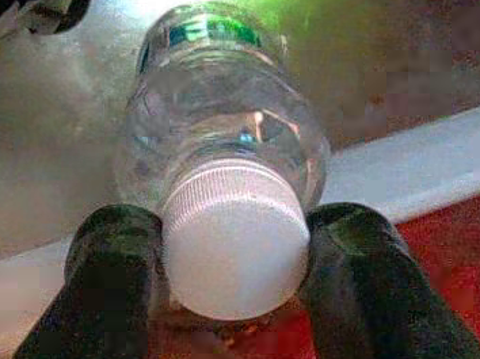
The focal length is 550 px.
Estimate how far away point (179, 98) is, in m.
0.14
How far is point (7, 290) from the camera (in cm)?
15.8
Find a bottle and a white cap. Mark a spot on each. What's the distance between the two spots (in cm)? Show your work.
Bottle: pixel (223, 155), depth ≈ 10.5 cm
White cap: pixel (235, 222), depth ≈ 9.1 cm
Gap across the image ≈ 1.2 cm
Depth gap = 10.5 − 9.1 = 1.4 cm
Distance = √(gap across the image² + depth gap²) = √(1.2² + 1.4²) = 1.8 cm
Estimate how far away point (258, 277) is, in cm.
9.5
